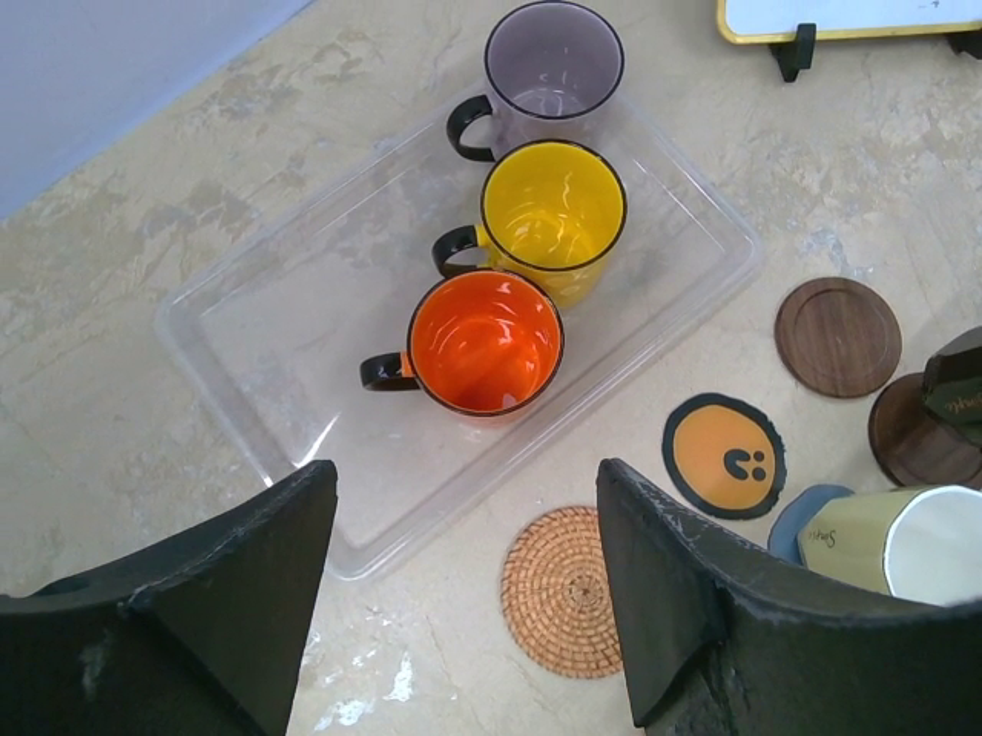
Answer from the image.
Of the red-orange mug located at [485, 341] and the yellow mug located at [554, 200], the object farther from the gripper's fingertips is the yellow mug.
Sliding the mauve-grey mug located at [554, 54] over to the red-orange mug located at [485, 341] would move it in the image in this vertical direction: down.
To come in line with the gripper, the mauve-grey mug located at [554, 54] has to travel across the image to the left.
